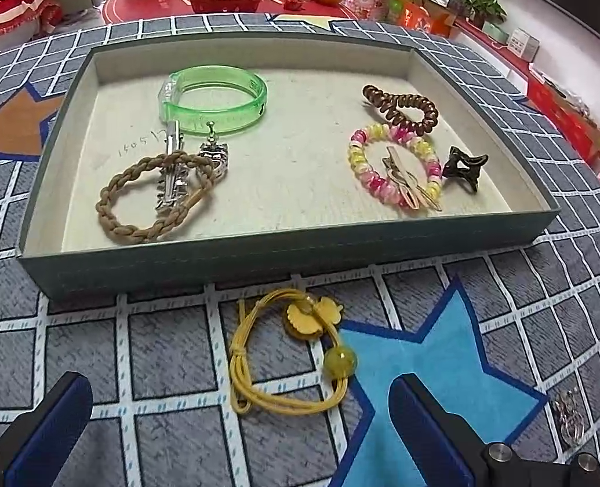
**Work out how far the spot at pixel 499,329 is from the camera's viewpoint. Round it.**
about 6 inches

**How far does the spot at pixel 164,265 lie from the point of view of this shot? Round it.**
about 5 inches

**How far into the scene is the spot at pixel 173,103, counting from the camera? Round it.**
about 8 inches

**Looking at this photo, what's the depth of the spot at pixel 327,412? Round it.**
about 5 inches

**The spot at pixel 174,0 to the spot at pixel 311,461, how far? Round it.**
about 41 inches

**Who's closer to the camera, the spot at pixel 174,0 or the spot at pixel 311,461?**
the spot at pixel 311,461

